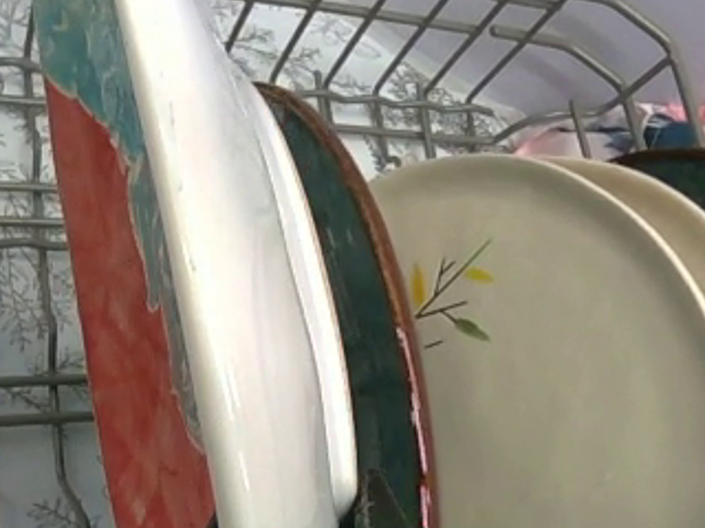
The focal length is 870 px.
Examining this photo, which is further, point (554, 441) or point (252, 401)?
point (554, 441)

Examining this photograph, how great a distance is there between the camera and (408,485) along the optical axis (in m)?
0.15

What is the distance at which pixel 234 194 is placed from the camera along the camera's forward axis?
100 millimetres

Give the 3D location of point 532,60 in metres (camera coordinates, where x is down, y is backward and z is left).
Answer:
(-0.110, -0.494, -0.098)

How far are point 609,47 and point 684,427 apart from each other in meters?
0.30

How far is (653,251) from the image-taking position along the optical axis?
0.23 metres

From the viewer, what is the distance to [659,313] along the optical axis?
232 mm

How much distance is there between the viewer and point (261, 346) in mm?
95

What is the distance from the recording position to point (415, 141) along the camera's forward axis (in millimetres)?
471

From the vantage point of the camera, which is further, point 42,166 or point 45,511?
point 42,166

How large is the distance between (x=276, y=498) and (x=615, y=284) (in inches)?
6.96

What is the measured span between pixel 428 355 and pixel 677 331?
0.278 feet

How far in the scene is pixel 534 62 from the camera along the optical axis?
1.624 ft

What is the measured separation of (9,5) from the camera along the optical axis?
1.315 ft

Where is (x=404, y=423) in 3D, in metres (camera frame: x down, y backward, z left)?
(0.029, -0.156, -0.009)

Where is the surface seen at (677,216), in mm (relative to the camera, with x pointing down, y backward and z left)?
(-13, -251, -92)

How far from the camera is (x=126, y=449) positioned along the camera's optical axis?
0.24 metres

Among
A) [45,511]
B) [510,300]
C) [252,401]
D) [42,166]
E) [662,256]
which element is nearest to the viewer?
[252,401]

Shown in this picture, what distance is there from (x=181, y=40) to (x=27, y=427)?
261 mm

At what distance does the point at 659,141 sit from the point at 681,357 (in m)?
0.26

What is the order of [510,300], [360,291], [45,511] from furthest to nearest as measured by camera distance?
[45,511], [510,300], [360,291]

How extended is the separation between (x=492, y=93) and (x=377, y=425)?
1.234ft

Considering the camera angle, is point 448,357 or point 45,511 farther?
point 45,511
